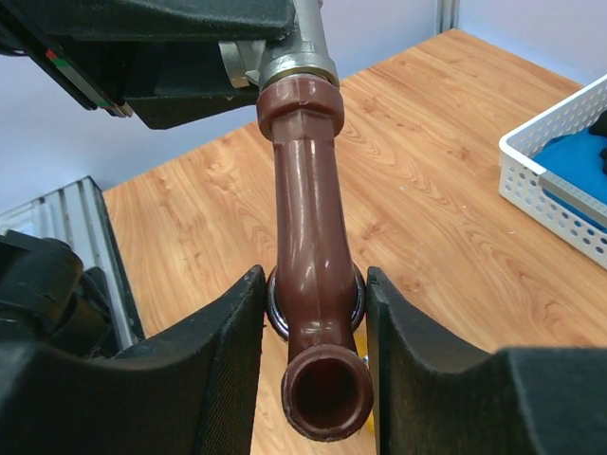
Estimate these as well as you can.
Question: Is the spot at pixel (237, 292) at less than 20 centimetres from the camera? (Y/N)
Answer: Y.

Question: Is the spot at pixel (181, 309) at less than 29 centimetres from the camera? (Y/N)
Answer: N.

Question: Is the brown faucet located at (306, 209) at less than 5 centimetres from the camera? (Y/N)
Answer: N.

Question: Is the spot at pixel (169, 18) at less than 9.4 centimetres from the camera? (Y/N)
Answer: N.

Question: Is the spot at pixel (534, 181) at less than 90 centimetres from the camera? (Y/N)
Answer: Y.

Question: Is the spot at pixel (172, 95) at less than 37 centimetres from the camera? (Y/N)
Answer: Y.

